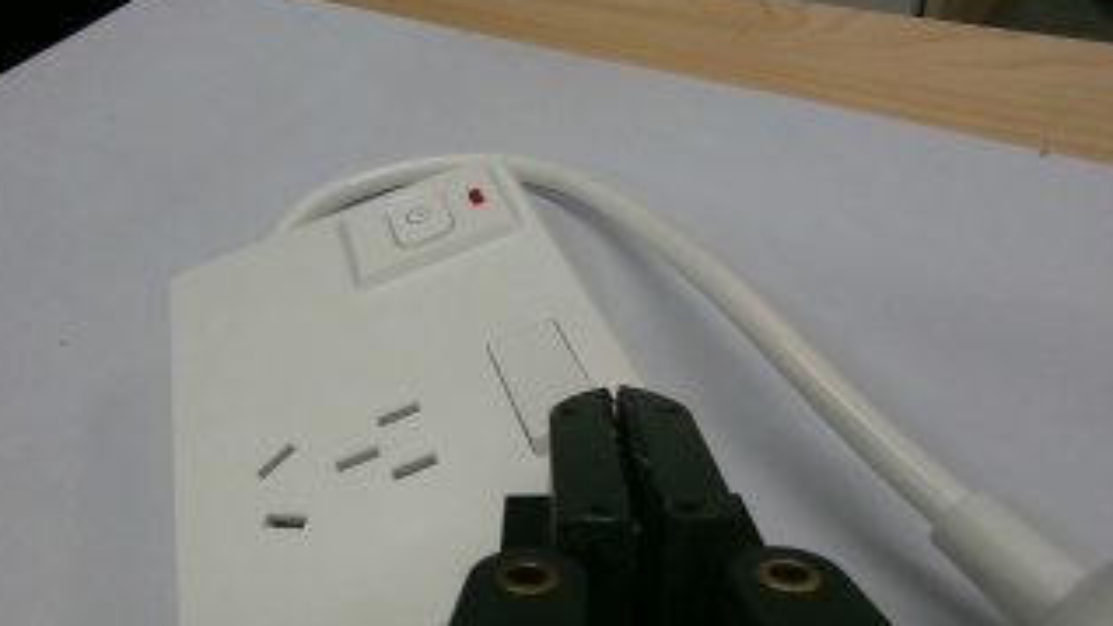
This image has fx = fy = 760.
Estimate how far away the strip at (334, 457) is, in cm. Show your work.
Actual span ≈ 8.3 cm
Endpoints: (175, 518), (620, 350)
Span in pixels = √((620 − 175)² + (518 − 350)²) = 476 px
Distance = focal length × actual span / span in pixels = 760 × 8.3 / 476 = 13.3 cm
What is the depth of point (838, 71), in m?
0.262
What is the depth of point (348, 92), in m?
0.275
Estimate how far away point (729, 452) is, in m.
0.148
